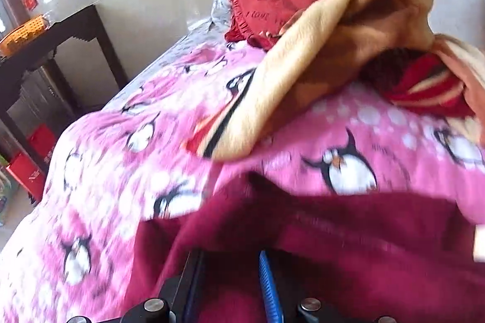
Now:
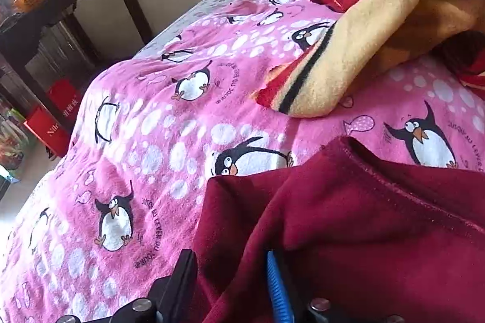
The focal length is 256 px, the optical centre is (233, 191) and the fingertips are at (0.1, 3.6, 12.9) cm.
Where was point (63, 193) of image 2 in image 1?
[36, 235]
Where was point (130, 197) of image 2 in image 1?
[89, 238]
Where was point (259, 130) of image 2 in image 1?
[188, 175]
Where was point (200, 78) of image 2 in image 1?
[148, 130]
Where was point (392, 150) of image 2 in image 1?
[307, 181]
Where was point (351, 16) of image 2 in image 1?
[268, 59]
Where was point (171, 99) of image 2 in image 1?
[122, 151]
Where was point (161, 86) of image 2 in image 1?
[116, 138]
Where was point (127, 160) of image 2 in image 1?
[87, 206]
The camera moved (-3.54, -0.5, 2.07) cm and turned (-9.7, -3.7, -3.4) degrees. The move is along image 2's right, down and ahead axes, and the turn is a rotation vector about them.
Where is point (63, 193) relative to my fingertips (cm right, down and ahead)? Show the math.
Same point in image 1: (36, 235)
Lens distortion: too large to triangulate
Depth by eye: about 21.9 cm
Right of the camera: about -17.2 cm
Down from the camera: about 0.3 cm
From the fingertips = (right, down, depth) - fingertips = (-17.2, 0.3, 21.9) - (0.1, 3.6, 12.9) = (-17.3, -3.3, 9.0) cm
Would the fingertips close on that exact spot? no
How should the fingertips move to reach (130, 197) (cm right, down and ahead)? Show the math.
Same point in image 1: (89, 238)
Lens distortion: too large to triangulate
Depth by eye: about 19.1 cm
Right of the camera: about -8.1 cm
Down from the camera: about 0.5 cm
From the fingertips = (right, down, depth) - fingertips = (-8.1, 0.5, 19.1) - (0.1, 3.6, 12.9) = (-8.2, -3.1, 6.2) cm
Would the fingertips close on that exact spot? no
